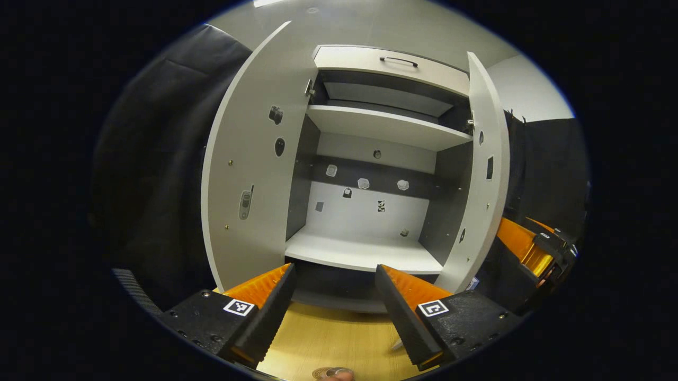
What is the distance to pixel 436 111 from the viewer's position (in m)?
0.530

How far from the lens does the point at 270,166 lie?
0.941 feet

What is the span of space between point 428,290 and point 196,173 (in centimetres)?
74.1

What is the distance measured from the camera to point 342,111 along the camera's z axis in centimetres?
40.8

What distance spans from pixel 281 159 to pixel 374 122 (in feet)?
0.966

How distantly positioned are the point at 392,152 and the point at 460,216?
37.9 centimetres

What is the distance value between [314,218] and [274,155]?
437 millimetres

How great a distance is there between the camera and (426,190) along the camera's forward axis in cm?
61.1

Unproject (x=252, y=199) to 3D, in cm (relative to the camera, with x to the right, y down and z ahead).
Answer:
(-13.7, 1.3, 24.4)

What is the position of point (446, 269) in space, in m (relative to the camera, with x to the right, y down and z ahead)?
(0.280, 0.227, 0.332)

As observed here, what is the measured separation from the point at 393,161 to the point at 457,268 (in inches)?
19.15

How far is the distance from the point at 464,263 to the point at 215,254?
0.466 metres

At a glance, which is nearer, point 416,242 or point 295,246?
point 295,246

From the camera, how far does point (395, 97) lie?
0.509m

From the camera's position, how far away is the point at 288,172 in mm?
374

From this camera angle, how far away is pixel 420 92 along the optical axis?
42.2cm

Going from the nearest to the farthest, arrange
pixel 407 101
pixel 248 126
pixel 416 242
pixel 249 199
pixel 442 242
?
pixel 248 126 < pixel 249 199 < pixel 442 242 < pixel 407 101 < pixel 416 242

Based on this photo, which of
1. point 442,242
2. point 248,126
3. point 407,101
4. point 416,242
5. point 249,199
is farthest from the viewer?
point 416,242

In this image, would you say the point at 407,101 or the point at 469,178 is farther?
the point at 407,101

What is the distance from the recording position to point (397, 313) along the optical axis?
75 mm

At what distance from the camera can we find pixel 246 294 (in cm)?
8.0

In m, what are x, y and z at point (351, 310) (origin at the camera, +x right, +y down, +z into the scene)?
(0.037, 0.393, 0.382)
